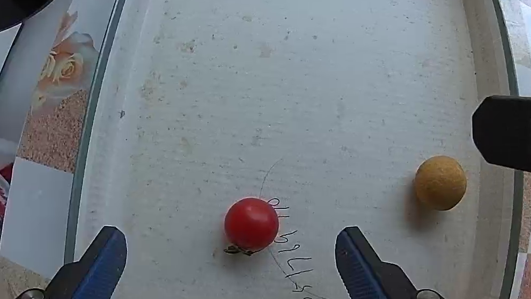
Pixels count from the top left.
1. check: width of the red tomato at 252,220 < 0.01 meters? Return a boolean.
false
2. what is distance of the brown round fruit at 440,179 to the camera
0.128 meters
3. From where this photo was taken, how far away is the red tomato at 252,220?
0.132 meters
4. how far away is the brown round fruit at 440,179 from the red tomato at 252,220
0.087 meters
